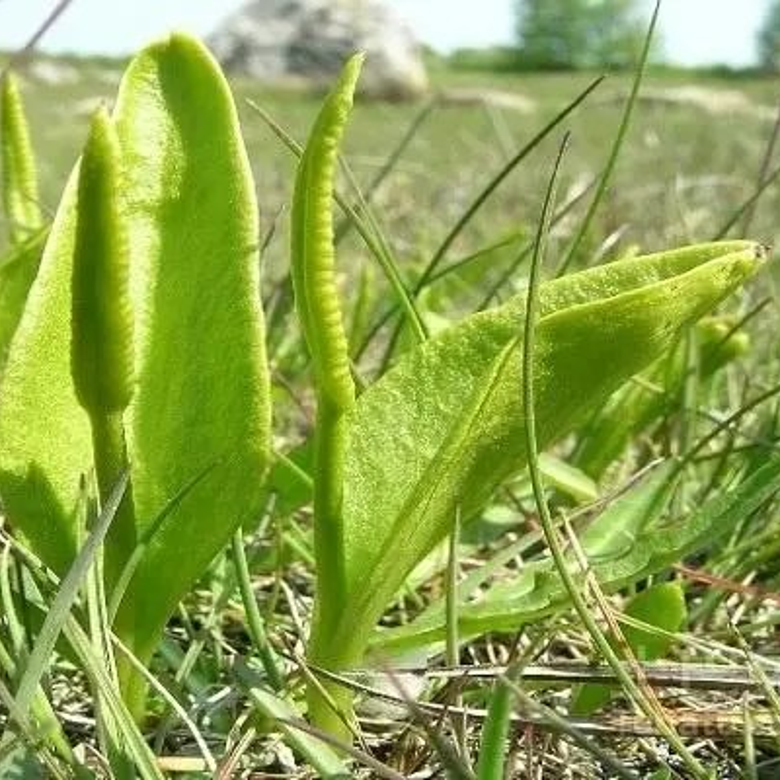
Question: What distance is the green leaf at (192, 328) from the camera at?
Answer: roughly 0.253 m

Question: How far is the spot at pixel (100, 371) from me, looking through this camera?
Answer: roughly 0.236 m

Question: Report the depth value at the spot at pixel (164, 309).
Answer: roughly 0.256 m

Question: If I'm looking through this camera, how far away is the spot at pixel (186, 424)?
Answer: roughly 0.254 m

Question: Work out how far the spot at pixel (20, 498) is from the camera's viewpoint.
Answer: roughly 0.251 m

